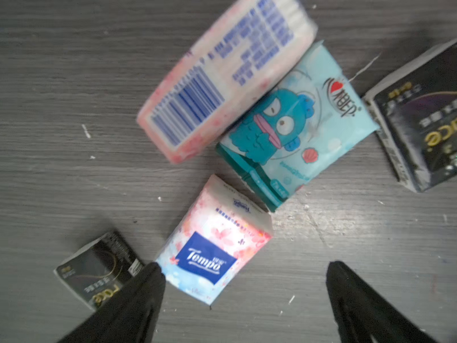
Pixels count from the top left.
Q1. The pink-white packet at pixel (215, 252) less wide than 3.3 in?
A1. yes

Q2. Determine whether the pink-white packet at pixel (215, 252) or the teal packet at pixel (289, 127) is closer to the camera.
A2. teal packet

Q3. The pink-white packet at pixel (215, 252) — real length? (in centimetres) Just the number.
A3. 7.7

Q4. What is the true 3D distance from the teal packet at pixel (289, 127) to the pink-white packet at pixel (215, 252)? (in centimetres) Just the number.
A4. 8.6

